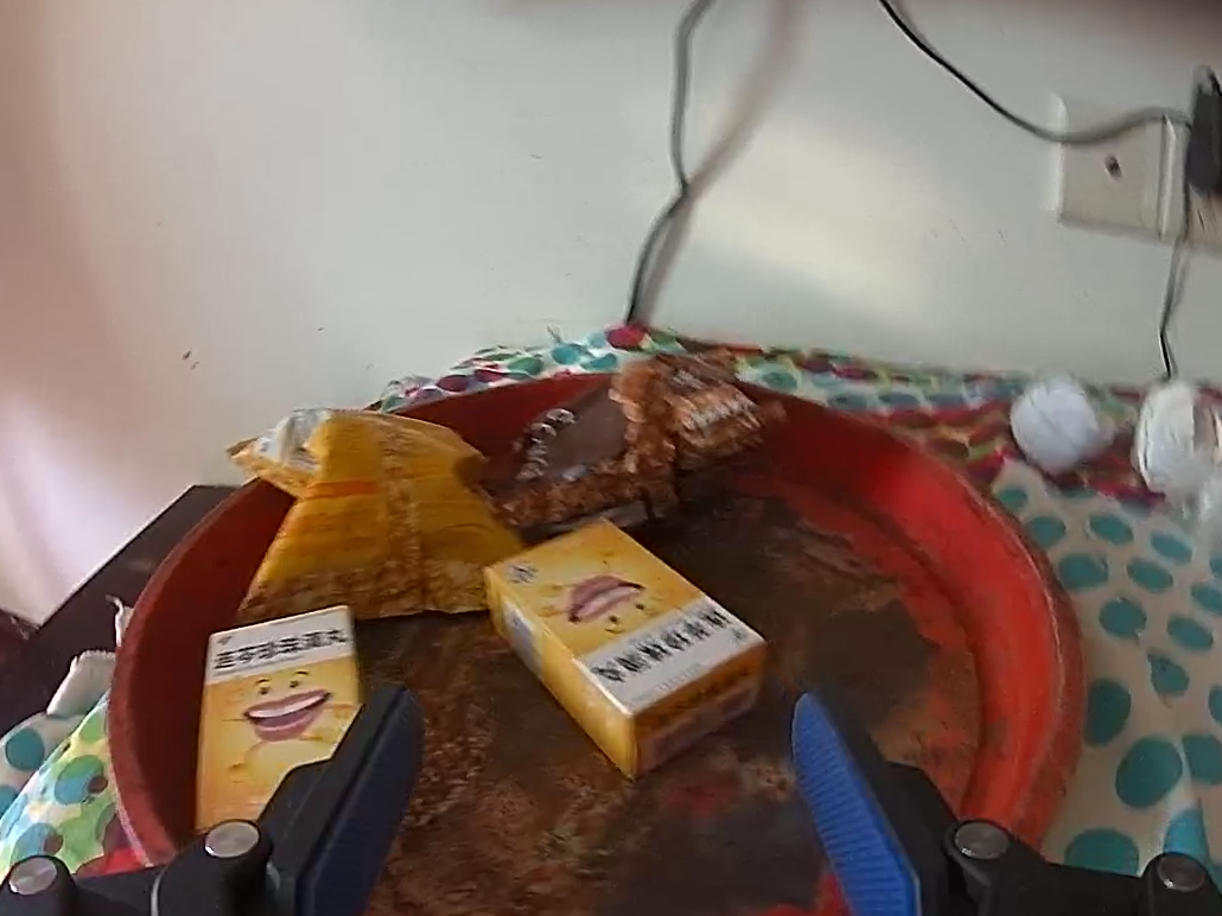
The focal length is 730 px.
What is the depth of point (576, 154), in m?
0.46
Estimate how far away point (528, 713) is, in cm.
23.0
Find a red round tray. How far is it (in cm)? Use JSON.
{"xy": [561, 913], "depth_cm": 16.7}
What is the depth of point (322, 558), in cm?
24.4
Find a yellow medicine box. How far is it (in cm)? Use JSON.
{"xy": [634, 650], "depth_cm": 21.0}
